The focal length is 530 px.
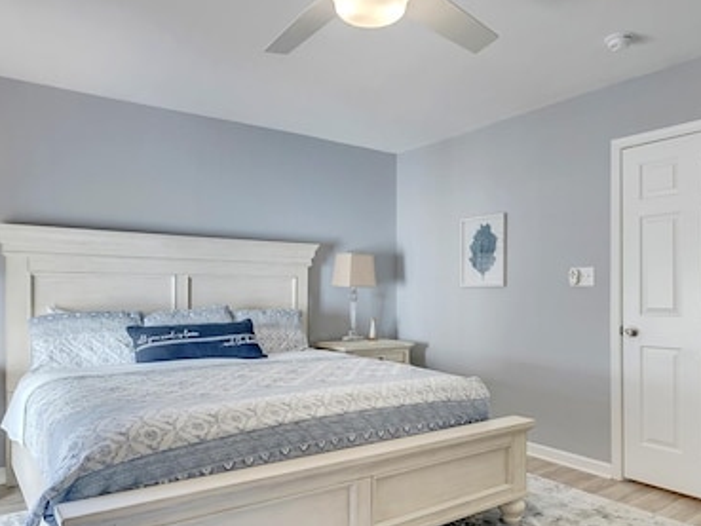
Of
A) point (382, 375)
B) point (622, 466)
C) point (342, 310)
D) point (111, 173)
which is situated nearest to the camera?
point (382, 375)

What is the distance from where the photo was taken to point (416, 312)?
15.8ft

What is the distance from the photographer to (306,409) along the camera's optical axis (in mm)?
2049

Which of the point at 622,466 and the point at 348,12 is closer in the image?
the point at 348,12

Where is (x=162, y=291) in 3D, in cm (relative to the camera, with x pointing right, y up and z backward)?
(-130, -21, -377)

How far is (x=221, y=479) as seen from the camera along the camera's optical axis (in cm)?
176

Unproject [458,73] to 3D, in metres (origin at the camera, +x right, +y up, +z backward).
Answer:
(0.64, 1.11, -3.19)

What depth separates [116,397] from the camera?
6.92 feet

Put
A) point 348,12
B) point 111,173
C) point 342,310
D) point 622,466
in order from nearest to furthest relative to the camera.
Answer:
point 348,12 → point 622,466 → point 111,173 → point 342,310

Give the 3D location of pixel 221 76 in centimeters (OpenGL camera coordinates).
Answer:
(-77, 111, -335)

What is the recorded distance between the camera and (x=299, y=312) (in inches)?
161

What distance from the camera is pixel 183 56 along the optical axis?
3.07 meters

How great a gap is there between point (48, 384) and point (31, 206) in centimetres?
143

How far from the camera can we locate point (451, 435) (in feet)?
7.46

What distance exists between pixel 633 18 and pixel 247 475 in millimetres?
2624

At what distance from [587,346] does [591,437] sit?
0.59 m

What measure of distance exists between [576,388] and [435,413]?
1543 millimetres

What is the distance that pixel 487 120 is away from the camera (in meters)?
4.07

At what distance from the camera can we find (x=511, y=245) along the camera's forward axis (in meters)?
3.93

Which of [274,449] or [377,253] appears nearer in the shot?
[274,449]

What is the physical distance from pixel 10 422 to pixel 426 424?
2183 mm

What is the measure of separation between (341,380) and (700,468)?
2.10 metres

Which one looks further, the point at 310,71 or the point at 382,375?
the point at 310,71
